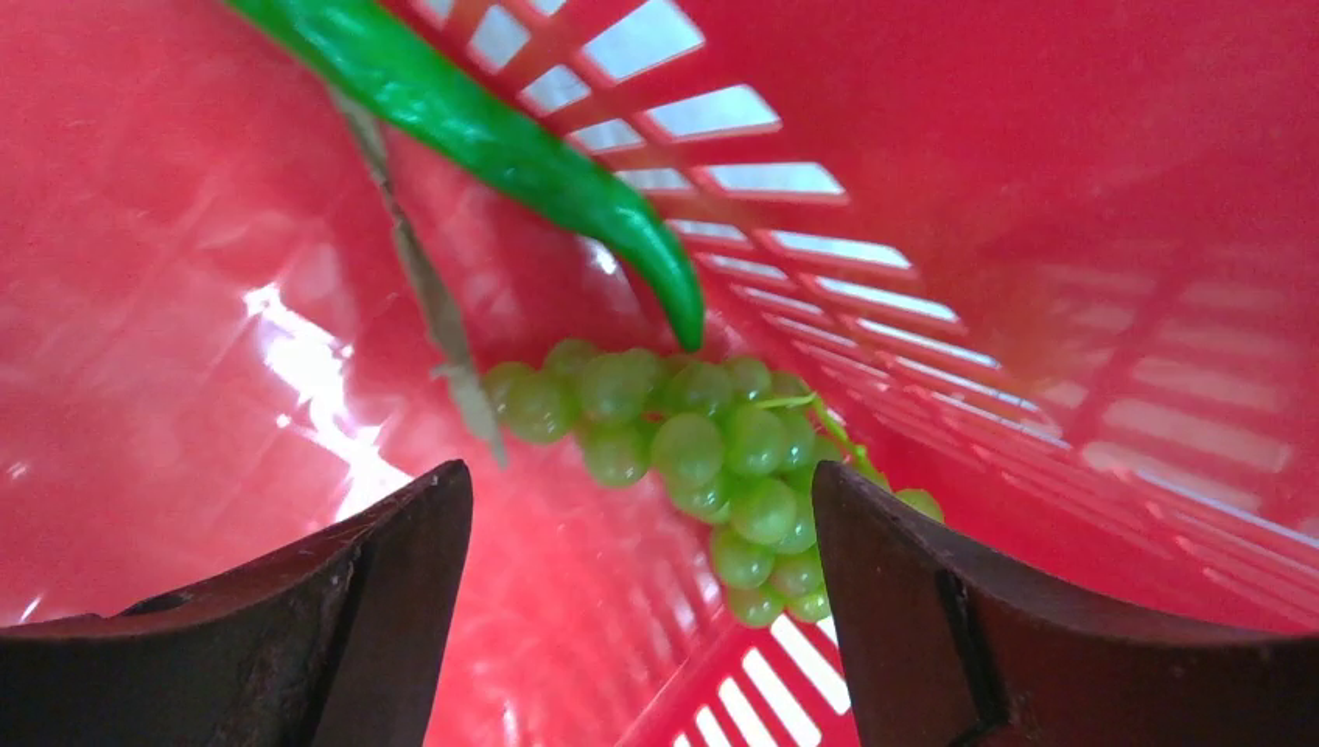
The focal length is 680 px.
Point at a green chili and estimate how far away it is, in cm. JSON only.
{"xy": [350, 39], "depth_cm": 14.2}
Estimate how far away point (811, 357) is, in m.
0.209
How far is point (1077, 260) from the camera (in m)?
0.076
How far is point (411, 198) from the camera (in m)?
0.173
